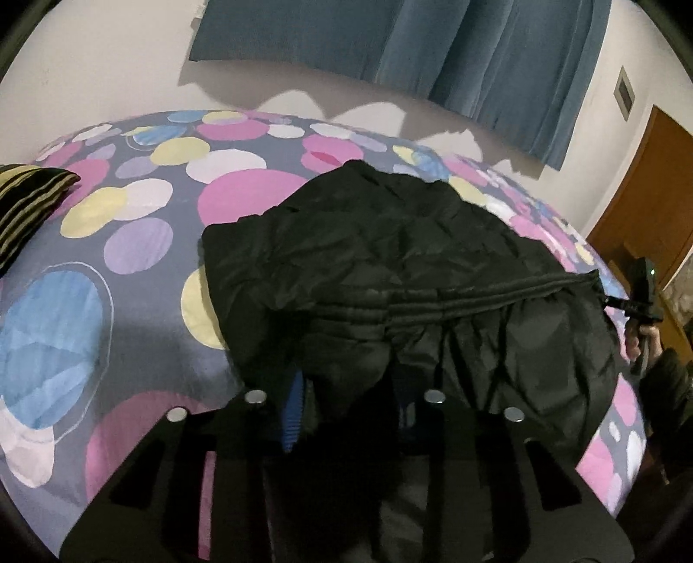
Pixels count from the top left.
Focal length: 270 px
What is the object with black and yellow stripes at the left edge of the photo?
It appears to be a pillow.

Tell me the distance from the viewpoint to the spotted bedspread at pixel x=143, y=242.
197 millimetres

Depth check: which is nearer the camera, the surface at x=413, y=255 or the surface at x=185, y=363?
the surface at x=185, y=363

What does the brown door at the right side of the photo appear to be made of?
Wood

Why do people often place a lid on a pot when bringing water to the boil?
A lid keeps heat in, so the water boils sooner.

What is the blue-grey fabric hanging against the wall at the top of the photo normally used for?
Covering a window

